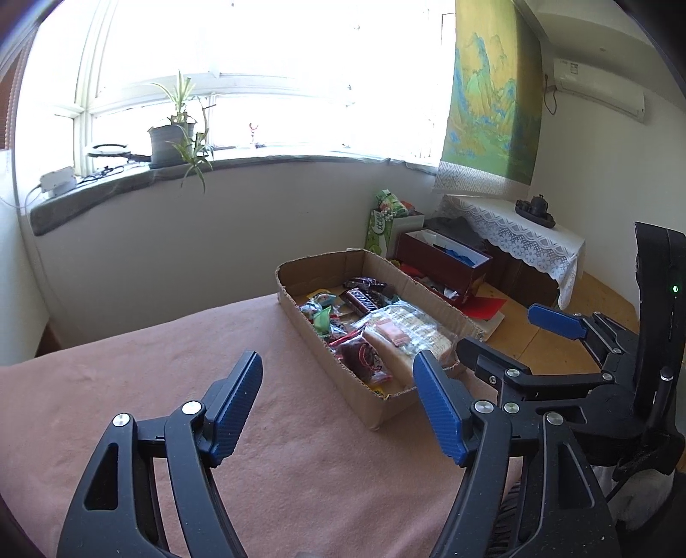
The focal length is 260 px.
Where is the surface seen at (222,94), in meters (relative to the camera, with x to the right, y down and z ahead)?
(-0.600, -0.990, 1.006)

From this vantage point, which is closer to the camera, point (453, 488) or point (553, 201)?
point (453, 488)

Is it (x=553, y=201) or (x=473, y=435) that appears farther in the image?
(x=553, y=201)

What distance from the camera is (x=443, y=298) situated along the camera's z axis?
2.569ft

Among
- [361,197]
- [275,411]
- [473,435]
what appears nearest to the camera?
[473,435]

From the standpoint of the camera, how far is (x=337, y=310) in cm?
39.0

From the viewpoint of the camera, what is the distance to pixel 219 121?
108.6 cm

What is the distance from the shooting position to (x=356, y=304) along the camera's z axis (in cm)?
38.1

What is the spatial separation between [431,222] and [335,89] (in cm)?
108.3

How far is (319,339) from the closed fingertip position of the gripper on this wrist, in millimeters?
131

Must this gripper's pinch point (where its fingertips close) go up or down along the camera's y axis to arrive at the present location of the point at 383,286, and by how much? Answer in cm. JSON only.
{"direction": "up", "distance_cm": 3.4}

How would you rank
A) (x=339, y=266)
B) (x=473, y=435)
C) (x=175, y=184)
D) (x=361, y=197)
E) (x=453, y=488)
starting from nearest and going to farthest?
1. (x=473, y=435)
2. (x=453, y=488)
3. (x=339, y=266)
4. (x=175, y=184)
5. (x=361, y=197)

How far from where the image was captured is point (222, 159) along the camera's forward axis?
1.955 feet

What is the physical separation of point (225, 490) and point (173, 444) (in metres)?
0.18

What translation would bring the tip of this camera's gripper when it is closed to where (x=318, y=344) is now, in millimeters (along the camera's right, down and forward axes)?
(-20, 27, 142)

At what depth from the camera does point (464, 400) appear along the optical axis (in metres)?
0.08

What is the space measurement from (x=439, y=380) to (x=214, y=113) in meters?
1.50

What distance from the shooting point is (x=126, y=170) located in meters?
0.62

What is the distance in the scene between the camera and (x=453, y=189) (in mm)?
1125

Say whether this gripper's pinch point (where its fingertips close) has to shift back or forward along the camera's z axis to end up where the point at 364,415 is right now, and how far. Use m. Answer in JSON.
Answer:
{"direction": "forward", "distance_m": 0.104}

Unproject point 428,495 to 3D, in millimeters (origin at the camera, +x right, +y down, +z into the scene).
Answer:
(81, 188, 170)

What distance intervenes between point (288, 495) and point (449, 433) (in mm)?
182

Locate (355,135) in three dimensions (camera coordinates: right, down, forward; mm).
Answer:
(117, -1019, 1585)

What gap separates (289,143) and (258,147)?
0.759 feet

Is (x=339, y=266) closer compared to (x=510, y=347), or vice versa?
(x=339, y=266)

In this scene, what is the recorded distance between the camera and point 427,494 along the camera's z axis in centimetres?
17.2

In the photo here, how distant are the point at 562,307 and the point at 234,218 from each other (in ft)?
3.91
